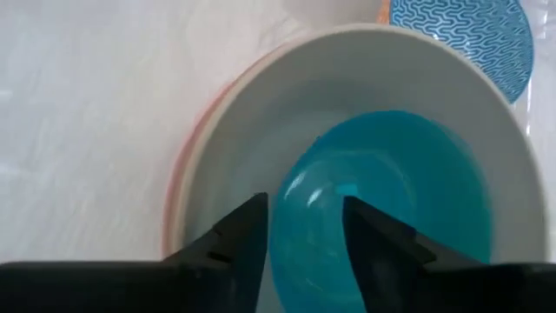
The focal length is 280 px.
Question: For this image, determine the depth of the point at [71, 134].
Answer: 20.5 cm

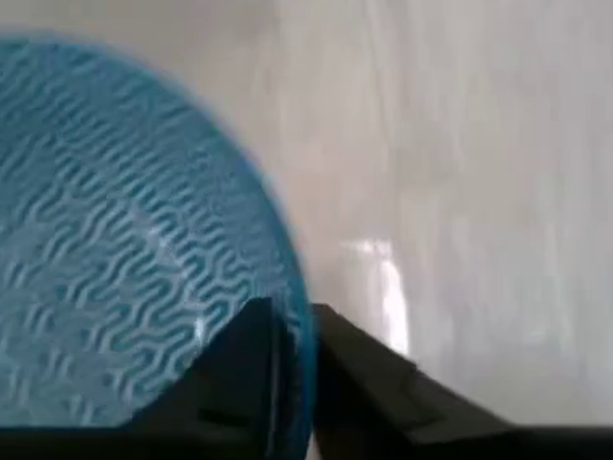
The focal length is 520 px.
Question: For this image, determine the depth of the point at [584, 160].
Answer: 18.5 cm

